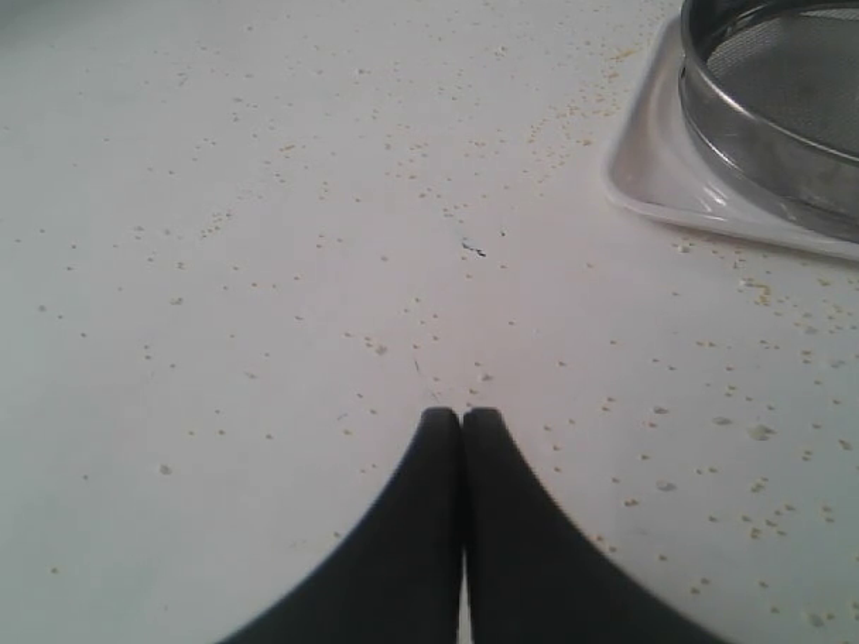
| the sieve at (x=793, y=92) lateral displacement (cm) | right by 17.3 |
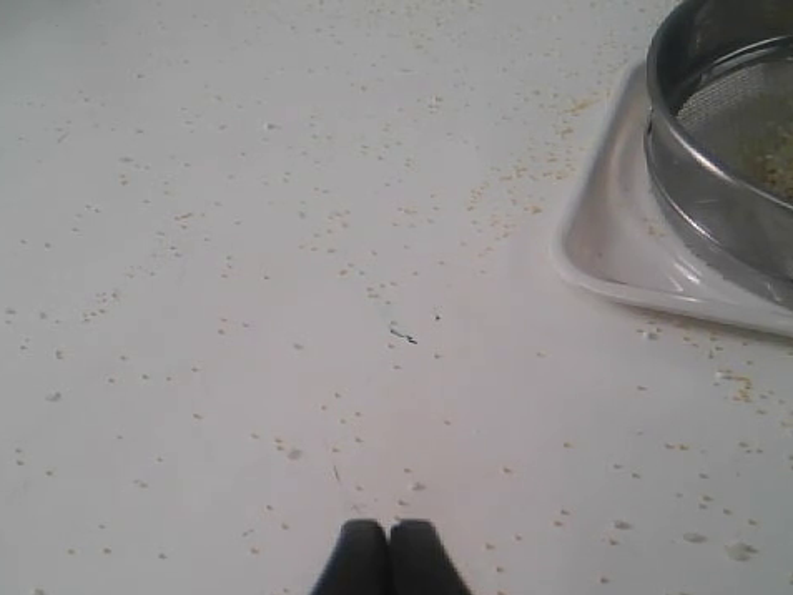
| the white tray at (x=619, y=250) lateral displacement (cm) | right by 10.1 |
